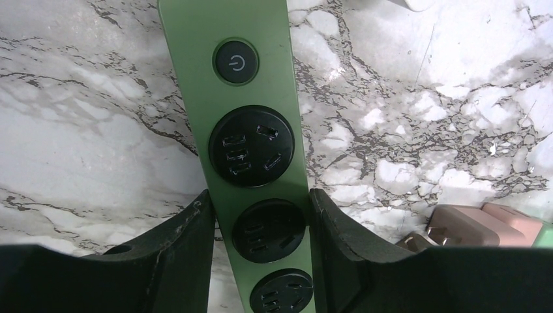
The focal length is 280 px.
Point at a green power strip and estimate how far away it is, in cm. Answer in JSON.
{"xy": [227, 35], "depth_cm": 9.7}
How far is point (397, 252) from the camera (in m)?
0.071
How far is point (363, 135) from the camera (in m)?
0.170
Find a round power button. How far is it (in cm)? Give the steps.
Position in the image: (235, 57)
Endpoints: (215, 61), (257, 61)
Apparent size = 257 − 215 = 42 px
Physical size ≈ 1.5 cm
Depth = focal length × physical size / apparent size = 280 × 1.5 / 42 = 10.0 cm
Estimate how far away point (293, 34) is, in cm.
13.7
